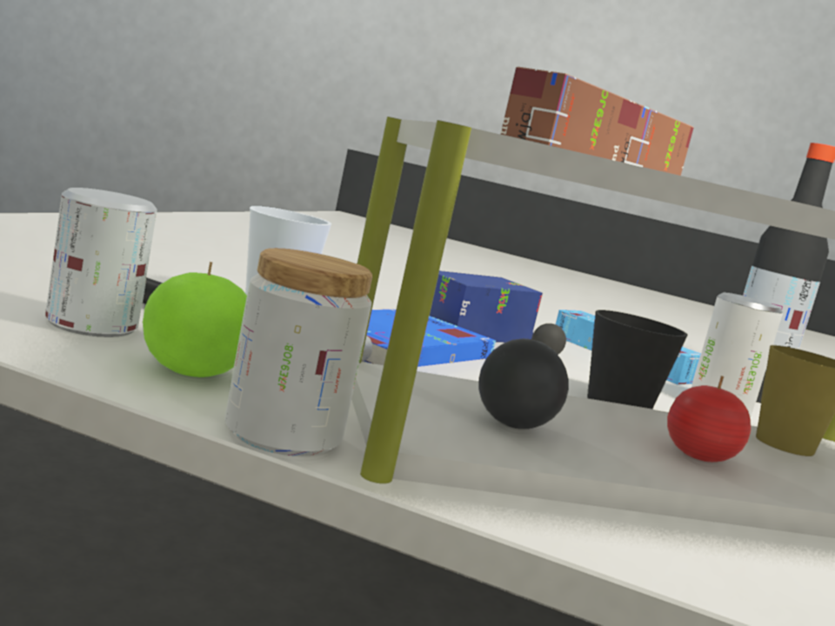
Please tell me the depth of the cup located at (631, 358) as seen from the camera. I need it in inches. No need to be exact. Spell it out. thirty-two inches
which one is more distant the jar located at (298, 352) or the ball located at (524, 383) the ball
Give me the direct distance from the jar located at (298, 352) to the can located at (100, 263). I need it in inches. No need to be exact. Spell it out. ten inches
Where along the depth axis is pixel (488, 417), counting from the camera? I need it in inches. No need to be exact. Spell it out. twenty-six inches
